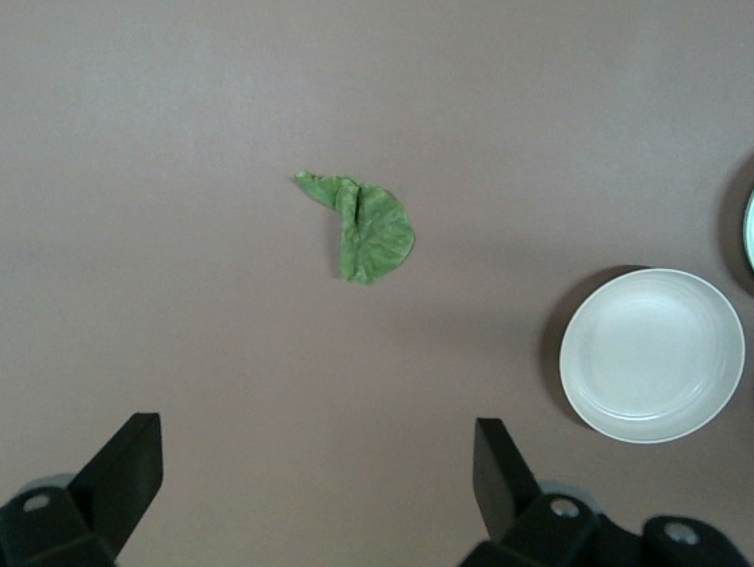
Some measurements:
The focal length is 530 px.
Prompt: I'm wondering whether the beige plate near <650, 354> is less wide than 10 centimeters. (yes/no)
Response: No.

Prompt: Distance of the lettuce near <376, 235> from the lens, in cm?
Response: About 58.1 centimeters.

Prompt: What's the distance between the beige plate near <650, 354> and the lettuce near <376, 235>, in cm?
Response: About 33.5 centimeters.

